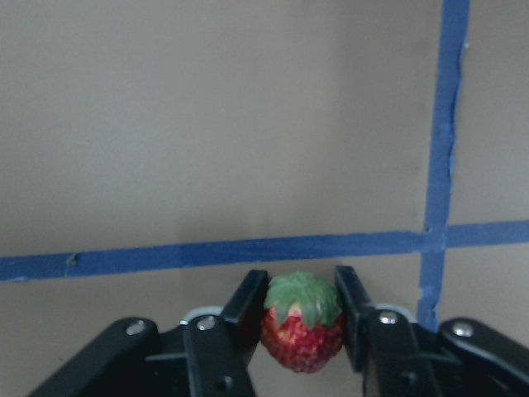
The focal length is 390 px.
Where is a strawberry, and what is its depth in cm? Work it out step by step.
Pixel: (302, 324)
Endpoints: (302, 272), (302, 371)
Apparent span = 371 − 272 = 99 px
Real span ≈ 3.3 cm
Depth = focal length × real span ÷ apparent span = 390 × 3.3 ÷ 99 = 13.0 cm
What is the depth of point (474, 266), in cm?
15.9
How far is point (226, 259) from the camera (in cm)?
14.7
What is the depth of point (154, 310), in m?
0.15
